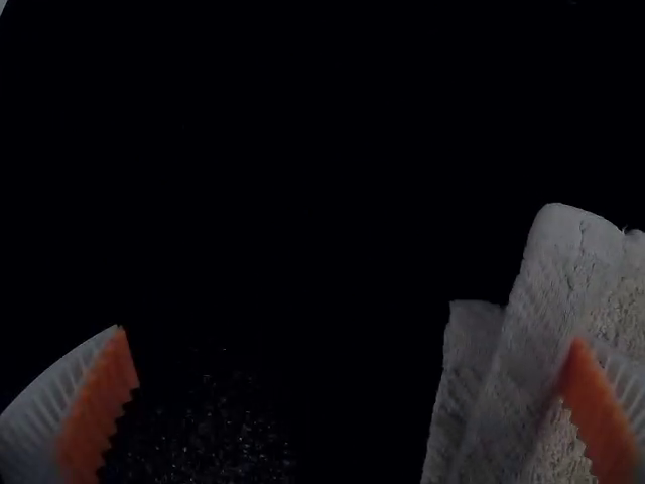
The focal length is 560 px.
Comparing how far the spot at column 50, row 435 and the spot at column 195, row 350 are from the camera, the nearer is the spot at column 50, row 435.
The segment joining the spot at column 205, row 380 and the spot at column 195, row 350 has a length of 1.1 cm.
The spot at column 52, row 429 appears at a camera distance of 9.2 cm.
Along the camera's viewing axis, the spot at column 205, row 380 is 18.0 cm out.
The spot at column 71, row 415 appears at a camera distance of 9.7 cm.
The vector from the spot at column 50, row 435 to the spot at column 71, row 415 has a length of 0.7 cm.
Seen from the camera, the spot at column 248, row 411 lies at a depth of 17.5 cm.
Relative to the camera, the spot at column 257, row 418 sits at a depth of 17.4 cm.
